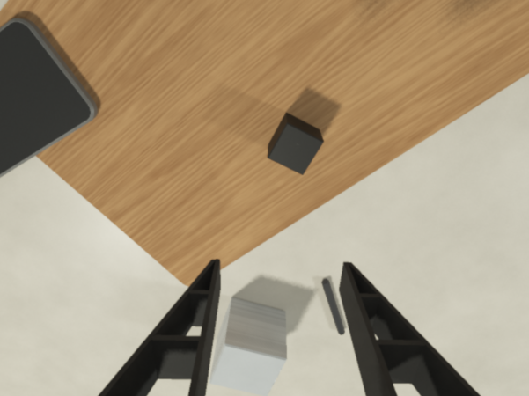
What forward distance along the gripper's axis separates the fingertips from the phone located at (8,106)?

Roughly 0.141 m

left/right distance from the fingertips to the block located at (250,348)

Left: 0.018 m

Looking through the wrist camera, do I go up or down to face the driver bit located at (333,306) head-on?

Down

Relative to the hand, does the cube located at (294,143) fall on the left or right?

Right

Gripper aimed at the spot at pixel (339,28), within 0.04 m? (Y/N)

N

what correction lines the end effector up with the phone located at (8,106)? horizontal and vertical

Left: 0.190 m; up: 0.034 m

The driver bit located at (333,306): left or right of the hand?

Right

